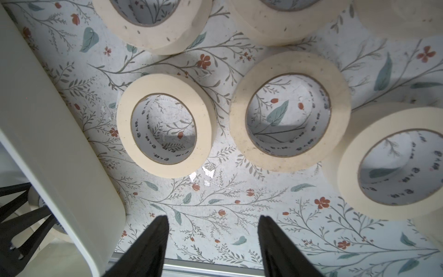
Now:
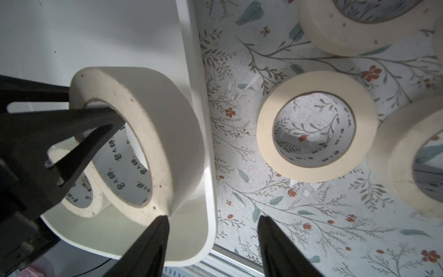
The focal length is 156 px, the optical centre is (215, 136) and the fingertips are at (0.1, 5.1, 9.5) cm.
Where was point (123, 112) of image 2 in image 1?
out of view
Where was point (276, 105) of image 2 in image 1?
[126, 117]
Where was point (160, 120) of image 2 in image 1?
out of view
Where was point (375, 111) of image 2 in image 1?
[203, 96]
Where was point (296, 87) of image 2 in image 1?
[132, 96]
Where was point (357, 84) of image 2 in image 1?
[173, 79]
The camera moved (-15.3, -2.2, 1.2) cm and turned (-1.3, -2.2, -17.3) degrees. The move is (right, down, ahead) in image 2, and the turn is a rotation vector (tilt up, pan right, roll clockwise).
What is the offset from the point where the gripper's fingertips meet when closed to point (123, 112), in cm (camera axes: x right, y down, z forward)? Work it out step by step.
Match in image 1: out of view, so can't triangulate
Depth by eye ≈ 9.9 cm
Right of the camera = (x - centre x) · depth / focal length = (123 - 215) · 9.9 / 156 = -5.8 cm
Down from the camera = (y - centre y) · depth / focal length = (112 - 136) · 9.9 / 156 = -1.5 cm
From the fingertips = (right, down, depth) - fingertips = (-5.8, -1.5, 9.9) - (0.1, 5.1, 9.5) = (-5.9, -6.6, 0.4) cm
Between the fingers? no
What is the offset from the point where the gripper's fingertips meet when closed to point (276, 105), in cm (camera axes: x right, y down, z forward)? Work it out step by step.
Match in image 1: (126, 117)
Lens distortion: small
Without the rotation = (126, 117) rotated by (1.3, 2.2, 17.3) degrees = (143, 89)
Disparity in x = 143 - 276 = -133 px
Pixels from centre = 143 - 215 = -72 px
Depth = (focal length · move right - pixels from centre · move ahead) / disparity = (156 · (-15.3) - (-72) · 1.2) / (-133) = (-2386.8 - (-86.4)) / (-133) = -2300.4 / (-133) = 17.3 cm
Right of the camera ≈ 6.8 cm
Down from the camera ≈ -3.2 cm
From the fingertips = (right, down, depth) - fingertips = (6.8, -3.2, 17.3) - (0.1, 5.1, 9.5) = (6.7, -8.3, 7.8) cm
Between the fingers? no
